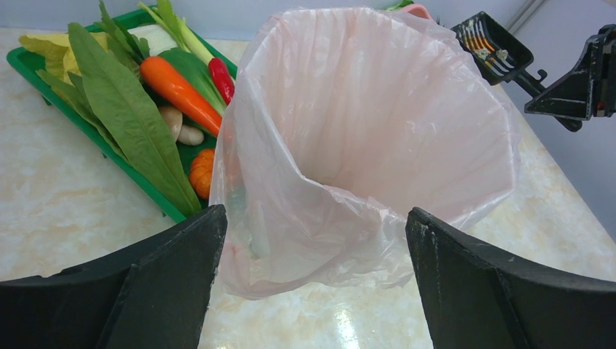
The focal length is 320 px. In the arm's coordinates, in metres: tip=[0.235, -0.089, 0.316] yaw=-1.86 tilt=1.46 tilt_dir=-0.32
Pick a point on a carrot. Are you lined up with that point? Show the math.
Carrot: pixel (168, 83)
Where the gripper would land if lowered straight down: (274, 279)
Offset right in the image ≈ -0.151 m
Offset up in the image ≈ 0.273 m
Image right, in the arm's axes = (cos(yaw), sin(yaw)) = (cos(-1.86), sin(-1.86)) = (-0.285, -0.958)
Image up, in the arm's axes = (-sin(yaw), cos(yaw)) = (0.958, -0.285)
Move = offset right * image right + offset up * image up = -0.151 * (-0.285, -0.958) + 0.273 * (0.958, -0.285) = (0.305, 0.067) m
Goal = tip + move = (0.235, -0.089) + (0.305, 0.067) = (0.540, -0.022) m
Distance to move = sqrt(0.305^2 + 0.067^2) = 0.312 m
Lined up (within 0.02 m)? 0.312 >= 0.02, so no
